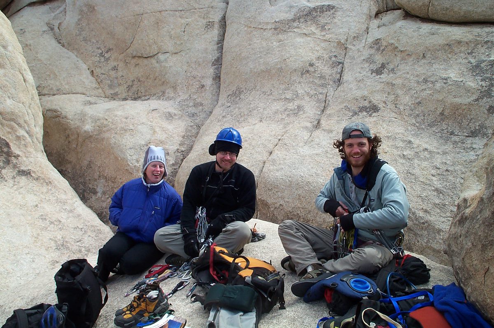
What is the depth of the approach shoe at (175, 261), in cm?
501.2
